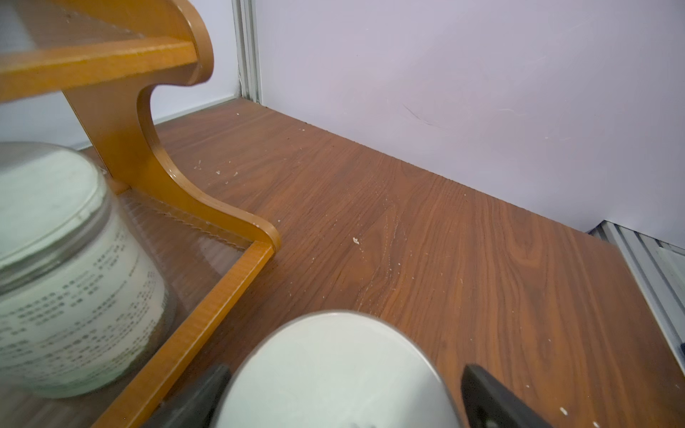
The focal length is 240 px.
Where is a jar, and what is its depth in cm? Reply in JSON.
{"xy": [89, 305], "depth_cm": 10.7}
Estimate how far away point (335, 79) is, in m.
0.453
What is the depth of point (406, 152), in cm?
47.0
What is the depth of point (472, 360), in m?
0.203
